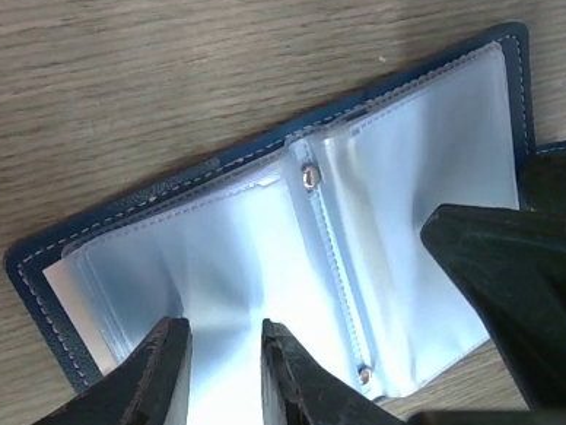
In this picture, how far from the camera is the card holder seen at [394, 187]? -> Around 6.5 in.
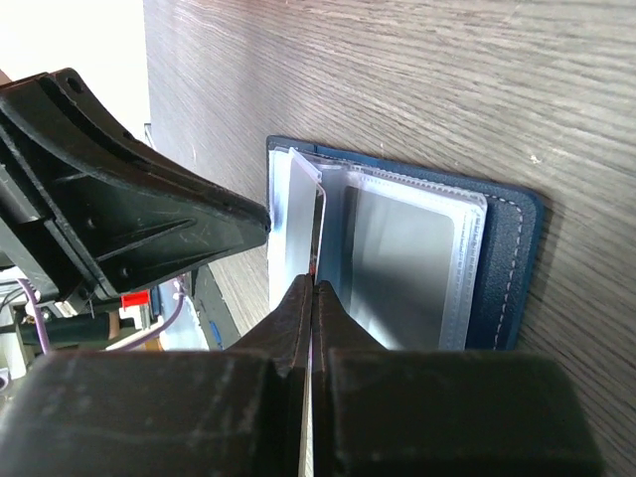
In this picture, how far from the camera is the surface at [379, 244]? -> Around 5.3 in.
